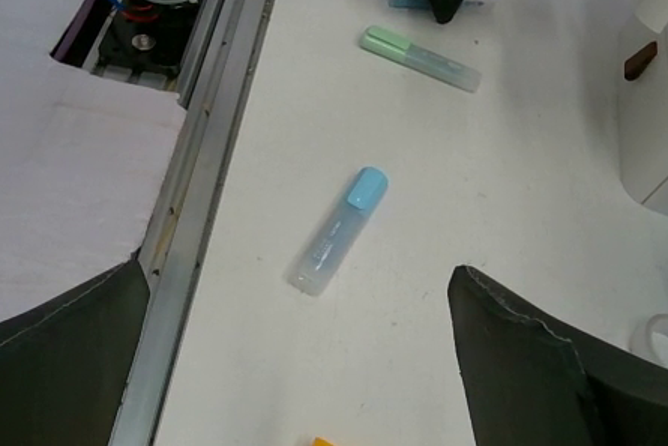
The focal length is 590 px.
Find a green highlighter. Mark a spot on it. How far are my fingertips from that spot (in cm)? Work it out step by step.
Where the fingertips would meet: at (296, 280), depth: about 14.9 cm
Green highlighter: at (386, 44), depth: about 55.0 cm
Forward = object depth - fingertip depth = 55.0 - 14.9 = 40.1 cm
Right of the fingertips: about 6.7 cm
Down from the fingertips: about -17.6 cm
Distance = sqrt(forward^2 + right^2 + down^2) = sqrt(40.1^2 + 6.7^2 + (-17.6)^2) = 44.3 cm
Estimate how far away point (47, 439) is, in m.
0.098
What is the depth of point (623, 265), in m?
0.460
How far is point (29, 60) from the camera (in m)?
0.483
